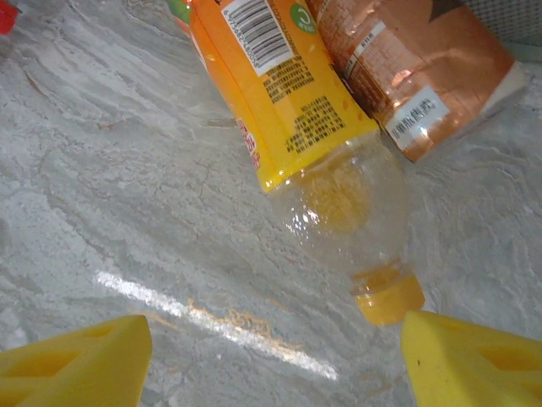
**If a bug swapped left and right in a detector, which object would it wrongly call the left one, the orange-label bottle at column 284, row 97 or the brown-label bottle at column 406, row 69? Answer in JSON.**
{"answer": "the brown-label bottle"}

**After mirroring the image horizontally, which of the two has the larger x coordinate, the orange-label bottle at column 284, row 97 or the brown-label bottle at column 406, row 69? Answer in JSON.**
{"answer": "the orange-label bottle"}

